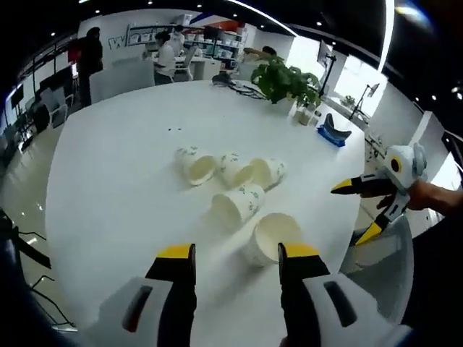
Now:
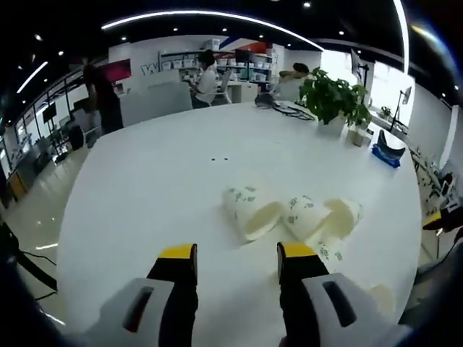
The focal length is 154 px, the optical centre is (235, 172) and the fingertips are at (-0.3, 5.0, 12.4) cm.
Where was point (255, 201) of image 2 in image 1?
[195, 155]
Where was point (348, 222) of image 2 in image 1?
[267, 175]
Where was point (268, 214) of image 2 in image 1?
[206, 165]
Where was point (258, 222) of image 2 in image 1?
[199, 171]
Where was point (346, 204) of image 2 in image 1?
[265, 161]
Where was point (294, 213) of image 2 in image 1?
[223, 165]
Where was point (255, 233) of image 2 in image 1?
[198, 180]
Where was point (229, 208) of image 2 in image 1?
[179, 163]
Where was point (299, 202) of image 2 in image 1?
[227, 158]
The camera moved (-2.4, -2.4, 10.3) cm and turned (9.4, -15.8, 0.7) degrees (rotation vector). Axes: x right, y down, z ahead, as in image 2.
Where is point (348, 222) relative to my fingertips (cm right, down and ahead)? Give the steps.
Match in image 1: (267, 175)
Lens distortion: too large to triangulate
Estimated depth ≈ 18.6 cm
Right of the camera ≈ 18.0 cm
Down from the camera ≈ 7.9 cm
Offset = (right, down, depth) - fingertips = (18.0, 7.9, 18.6) - (-0.3, 5.0, 12.4) = (18.3, 2.9, 6.2) cm
Between the fingers? no
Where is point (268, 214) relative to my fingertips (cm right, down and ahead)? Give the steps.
Match in image 1: (206, 165)
Lens distortion: too large to triangulate
Estimated depth ≈ 21.8 cm
Right of the camera ≈ 4.9 cm
Down from the camera ≈ 6.1 cm
Offset = (right, down, depth) - fingertips = (4.9, 6.1, 21.8) - (-0.3, 5.0, 12.4) = (5.2, 1.1, 9.4) cm
Between the fingers? no
